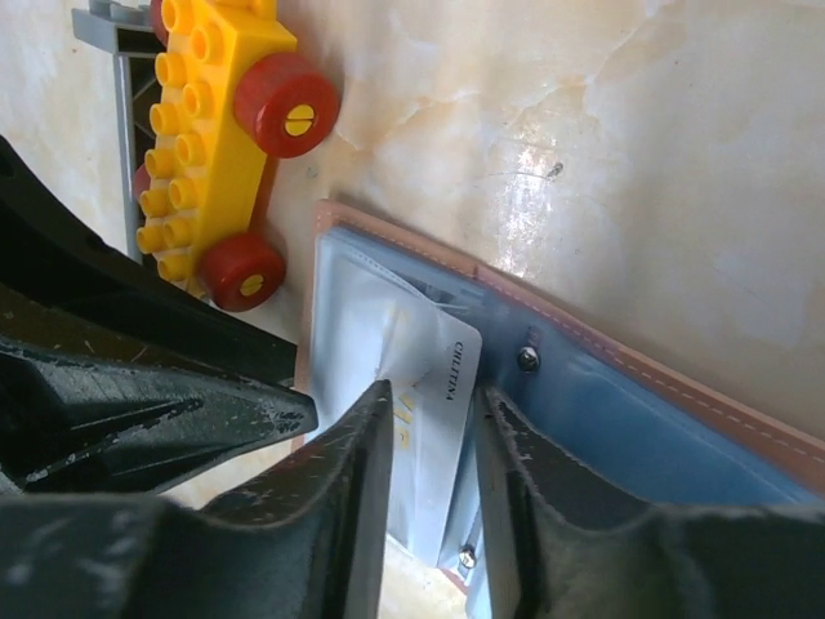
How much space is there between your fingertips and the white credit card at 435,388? 3 mm
